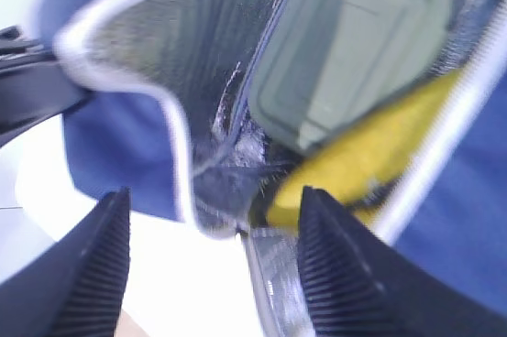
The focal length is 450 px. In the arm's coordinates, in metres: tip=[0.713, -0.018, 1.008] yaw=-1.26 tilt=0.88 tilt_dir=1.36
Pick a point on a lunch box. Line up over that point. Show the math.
Lunch box: at (350, 40)
Going straight down, the gripper lands at: (450, 161)
Gap right in the image ≈ -0.062 m
Gap up in the image ≈ 0.076 m
Image right, in the arm's axes = (cos(yaw), sin(yaw)) = (cos(-1.26), sin(-1.26)) = (0.306, -0.952)
Image up, in the arm's axes = (-sin(yaw), cos(yaw)) = (0.952, 0.306)
Move = gap right × image right + gap up × image up = -0.062 × (0.306, -0.952) + 0.076 × (0.952, 0.306) = (0.053, 0.082) m
Target = tip + move = (0.713, -0.018) + (0.053, 0.082) = (0.766, 0.064) m
Distance to move = √(0.053² + 0.082²) = 0.098 m
Lined up before moving (within 0.02 m)? 0.098 ≥ 0.02, so no
